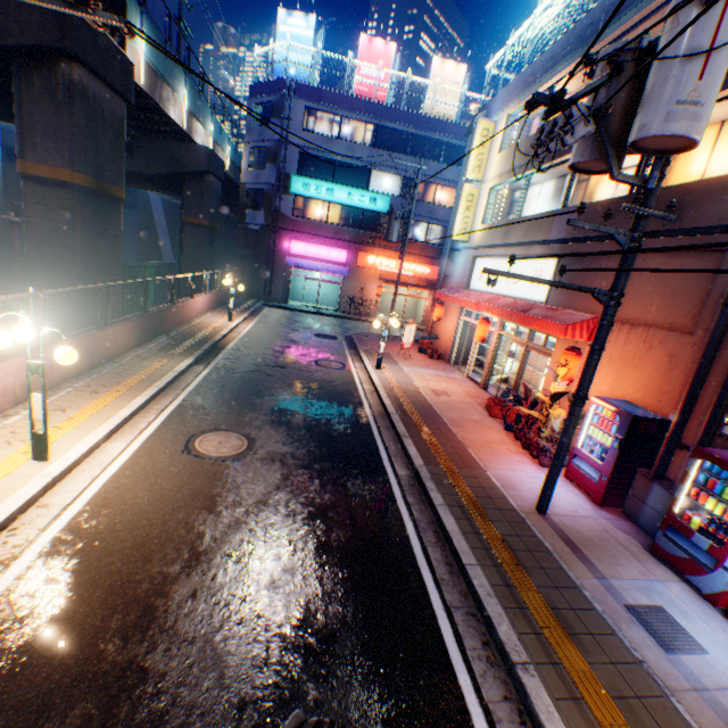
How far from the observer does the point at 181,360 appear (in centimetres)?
1191

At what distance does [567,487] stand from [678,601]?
288cm

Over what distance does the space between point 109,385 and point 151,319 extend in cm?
471

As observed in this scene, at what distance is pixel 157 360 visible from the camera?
11516mm

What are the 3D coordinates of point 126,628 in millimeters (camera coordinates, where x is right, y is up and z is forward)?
(-2527, -2818, 3879)

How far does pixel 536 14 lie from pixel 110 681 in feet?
73.5

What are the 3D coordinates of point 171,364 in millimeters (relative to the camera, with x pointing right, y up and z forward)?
(-6000, -18, 11328)

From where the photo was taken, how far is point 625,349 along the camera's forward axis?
8453 mm

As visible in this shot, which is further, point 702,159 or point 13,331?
point 702,159

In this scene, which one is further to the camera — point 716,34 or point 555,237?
point 555,237

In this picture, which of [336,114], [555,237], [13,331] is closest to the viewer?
[13,331]

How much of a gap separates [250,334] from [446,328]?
10064 mm

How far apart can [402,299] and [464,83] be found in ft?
59.4

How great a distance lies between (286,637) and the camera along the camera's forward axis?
4.08 m

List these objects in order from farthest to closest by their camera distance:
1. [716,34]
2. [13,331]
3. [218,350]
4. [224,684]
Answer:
[218,350]
[13,331]
[716,34]
[224,684]

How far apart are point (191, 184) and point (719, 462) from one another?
26.9 metres

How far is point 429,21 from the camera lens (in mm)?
67062

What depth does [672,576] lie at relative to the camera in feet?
19.4

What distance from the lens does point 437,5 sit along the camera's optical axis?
6656 cm

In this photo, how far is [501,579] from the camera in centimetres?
519

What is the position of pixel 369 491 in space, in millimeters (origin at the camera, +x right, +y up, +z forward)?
(99, -2475, 7039)

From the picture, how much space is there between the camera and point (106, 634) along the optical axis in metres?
3.79

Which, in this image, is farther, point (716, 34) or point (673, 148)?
point (673, 148)
